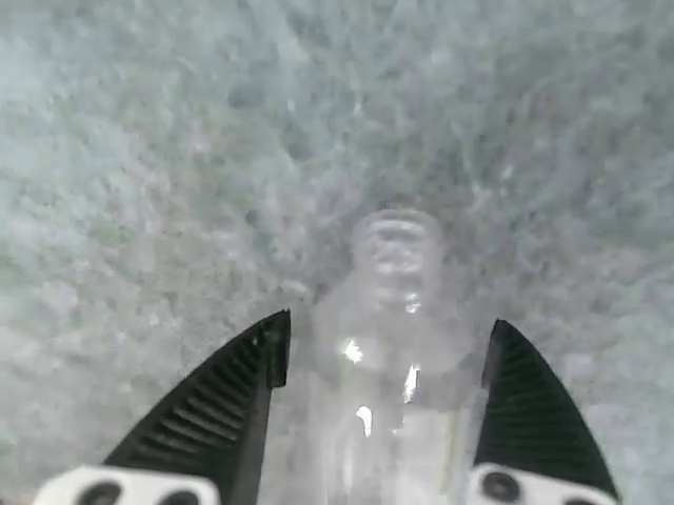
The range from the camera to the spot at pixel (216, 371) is 10.6 centimeters.
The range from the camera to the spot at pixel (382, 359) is 13.4 centimeters.
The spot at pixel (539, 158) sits 11.3 centimeters from the camera.
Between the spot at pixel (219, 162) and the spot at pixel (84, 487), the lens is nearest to the spot at pixel (84, 487).
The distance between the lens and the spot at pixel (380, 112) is 11.1 centimeters.
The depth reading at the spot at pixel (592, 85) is 10.6 centimeters.
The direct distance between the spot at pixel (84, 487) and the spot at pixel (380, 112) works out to 9.2 centimeters.
